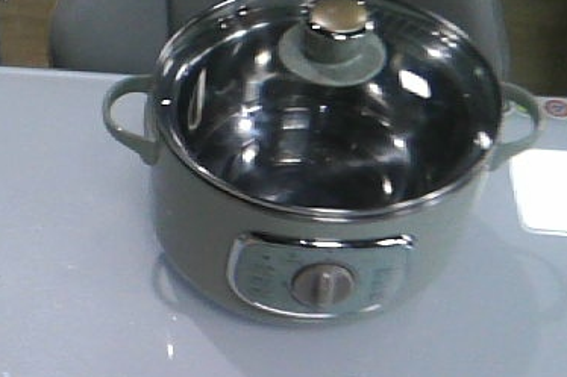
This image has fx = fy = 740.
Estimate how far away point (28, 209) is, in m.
0.646
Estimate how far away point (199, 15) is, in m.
0.564
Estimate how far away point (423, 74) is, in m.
0.520
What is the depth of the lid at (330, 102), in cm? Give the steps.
True span ~ 23.1 cm
Edge pixels: (158, 72), (495, 131)
Apparent span = sqrt((495 - 158)**2 + (131 - 72)**2) = 342 px
Distance from the camera = focal length * true span / apparent span = 740 * 23.1 / 342 = 50.0 cm
